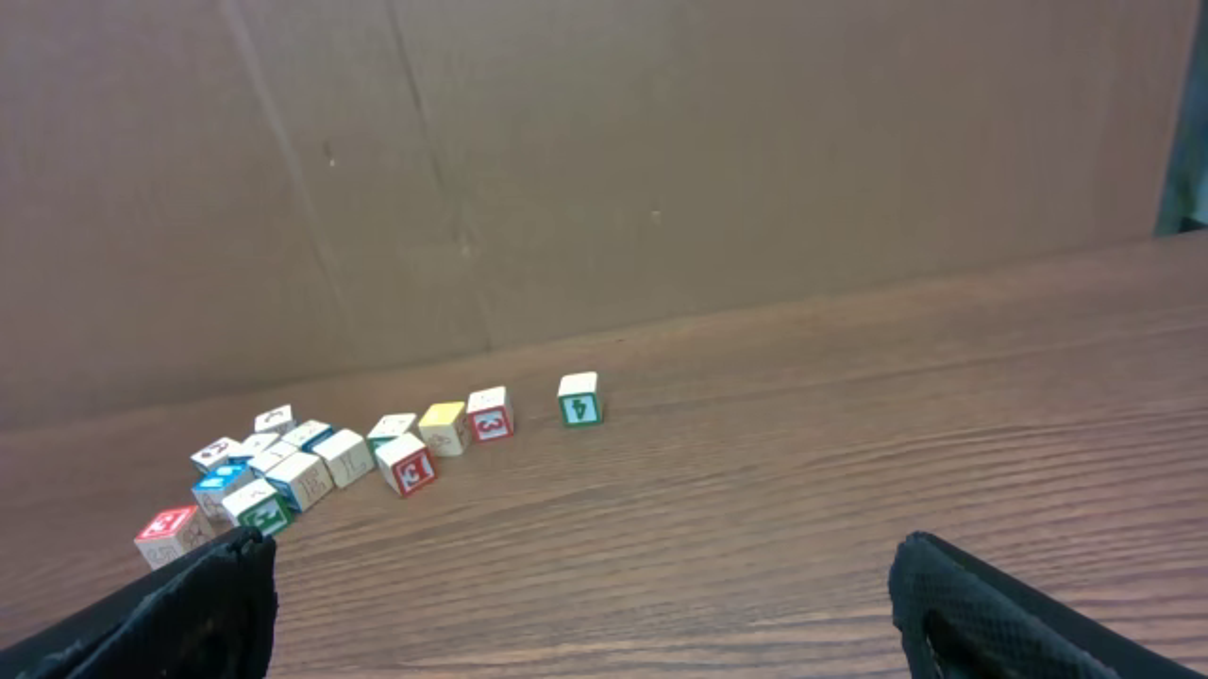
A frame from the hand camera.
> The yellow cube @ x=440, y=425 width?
~3.7 cm
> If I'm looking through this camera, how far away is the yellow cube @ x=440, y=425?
~46.9 cm
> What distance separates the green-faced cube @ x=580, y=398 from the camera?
~47.5 cm
